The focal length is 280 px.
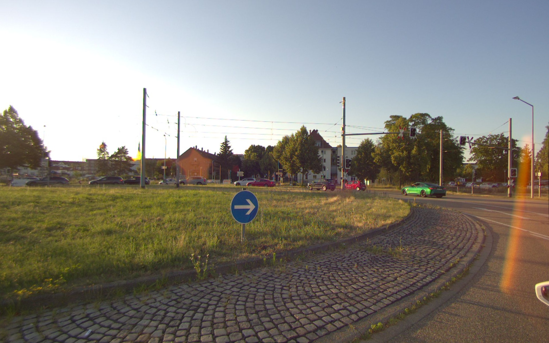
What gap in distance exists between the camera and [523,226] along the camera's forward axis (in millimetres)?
8955

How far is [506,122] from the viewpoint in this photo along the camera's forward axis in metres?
32.2

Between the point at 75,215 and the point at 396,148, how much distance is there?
45.4 metres

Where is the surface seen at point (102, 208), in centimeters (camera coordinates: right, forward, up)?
(-532, 860, -102)

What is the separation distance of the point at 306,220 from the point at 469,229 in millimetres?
4570

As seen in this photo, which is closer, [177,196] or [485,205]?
[177,196]

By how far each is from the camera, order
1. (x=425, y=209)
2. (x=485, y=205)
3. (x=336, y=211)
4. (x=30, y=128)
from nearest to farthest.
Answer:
(x=336, y=211) < (x=425, y=209) < (x=485, y=205) < (x=30, y=128)

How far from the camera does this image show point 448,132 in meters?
60.2

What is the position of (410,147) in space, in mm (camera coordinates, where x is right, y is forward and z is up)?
(20949, 43962, 3926)

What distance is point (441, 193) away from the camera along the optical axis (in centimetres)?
2543

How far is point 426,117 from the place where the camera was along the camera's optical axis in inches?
1959

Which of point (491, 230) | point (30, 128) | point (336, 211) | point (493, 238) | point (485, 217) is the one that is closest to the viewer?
point (493, 238)

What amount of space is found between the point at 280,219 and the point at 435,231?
3.98m

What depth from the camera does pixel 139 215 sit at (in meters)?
7.50

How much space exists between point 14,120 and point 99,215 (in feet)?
225

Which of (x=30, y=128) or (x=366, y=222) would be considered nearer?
(x=366, y=222)

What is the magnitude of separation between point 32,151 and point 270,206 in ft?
217

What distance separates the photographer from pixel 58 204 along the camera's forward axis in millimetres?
9434

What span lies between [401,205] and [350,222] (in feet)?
18.0

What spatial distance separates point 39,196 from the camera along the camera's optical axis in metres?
10.9

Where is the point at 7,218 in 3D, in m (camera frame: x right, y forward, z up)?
(-6.51, 6.79, -1.04)

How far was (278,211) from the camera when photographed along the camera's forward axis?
8.81m

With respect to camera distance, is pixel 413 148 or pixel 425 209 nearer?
pixel 425 209
